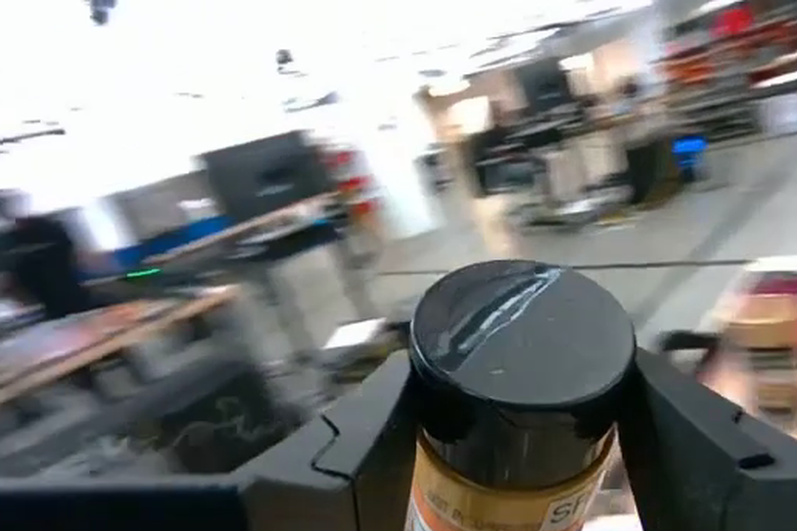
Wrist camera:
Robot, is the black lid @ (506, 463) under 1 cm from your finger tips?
Nope
